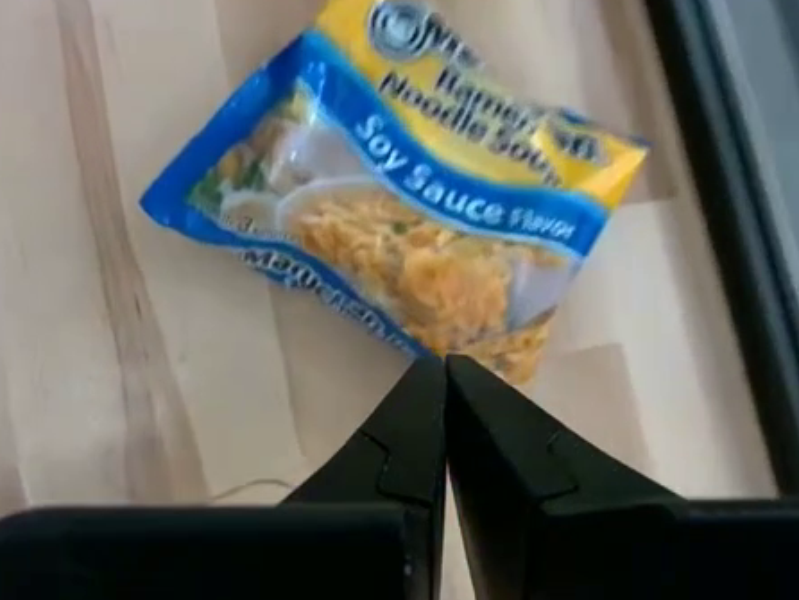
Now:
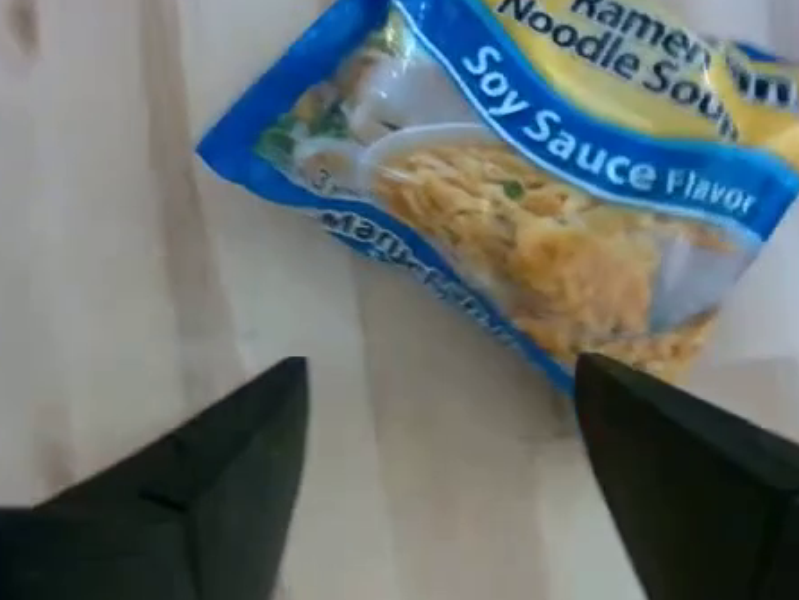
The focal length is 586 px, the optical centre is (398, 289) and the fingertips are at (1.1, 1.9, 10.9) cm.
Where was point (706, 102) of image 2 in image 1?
[535, 158]
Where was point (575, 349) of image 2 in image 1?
[451, 347]
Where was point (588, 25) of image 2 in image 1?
[447, 101]
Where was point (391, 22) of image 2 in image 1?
[297, 96]
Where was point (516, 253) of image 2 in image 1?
[404, 276]
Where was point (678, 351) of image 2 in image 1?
[529, 344]
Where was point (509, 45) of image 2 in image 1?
[390, 115]
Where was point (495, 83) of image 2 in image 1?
[381, 144]
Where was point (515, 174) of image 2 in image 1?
[399, 216]
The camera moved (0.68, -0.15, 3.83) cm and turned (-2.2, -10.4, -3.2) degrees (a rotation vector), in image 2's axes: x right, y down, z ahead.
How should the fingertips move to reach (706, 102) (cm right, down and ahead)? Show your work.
Same point in image 1: (535, 158)
Lens distortion: small
Corrected for the turn = (535, 158) rotated by (2.2, 10.4, 3.2) degrees = (664, 136)
Disparity in x = 664 - 706 = -42 px
Pixels from centre = 664 - 398 = 266 px
Depth = (focal length * move right - pixels from centre * move ahead) / disparity = (586 * 0.68 - 266 * 3.83) / (-42) = (398.48 - 1018.78) / (-42) = -620.3 / (-42) = 14.8 cm
Right of the camera = (x - centre x) * depth / focal length = (706 - 398) * 14.8 / 586 = 7.8 cm
Down from the camera = (y - centre y) * depth / focal length = (102 - 289) * 14.8 / 586 = -4.7 cm
From the fingertips = (right, down, depth) - fingertips = (7.8, -4.7, 14.8) - (1.1, 1.9, 10.9) = (6.7, -6.6, 3.9) cm
Between the fingers? no
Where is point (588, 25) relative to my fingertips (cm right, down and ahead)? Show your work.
Same point in image 1: (447, 101)
Lens distortion: small
Corrected for the turn = (447, 101) rotated by (2.2, 10.4, 3.2) degrees = (570, 75)
Disparity in y = 75 - 25 = 50 px
Pixels from centre = 75 - 289 = -214 px
Depth = (focal length * move down - pixels from centre * move ahead) / disparity = (586 * (-0.15) - (-214) * 3.83) / 50 = (-87.9 - (-819.62)) / 50 = 731.72 / 50 = 14.6 cm
Right of the camera = (x - centre x) * depth / focal length = (588 - 398) * 14.6 / 586 = 4.7 cm
Down from the camera = (y - centre y) * depth / focal length = (25 - 289) * 14.6 / 586 = -6.6 cm
From the fingertips = (right, down, depth) - fingertips = (4.7, -6.6, 14.6) - (1.1, 1.9, 10.9) = (3.6, -8.5, 3.7) cm
Between the fingers? no
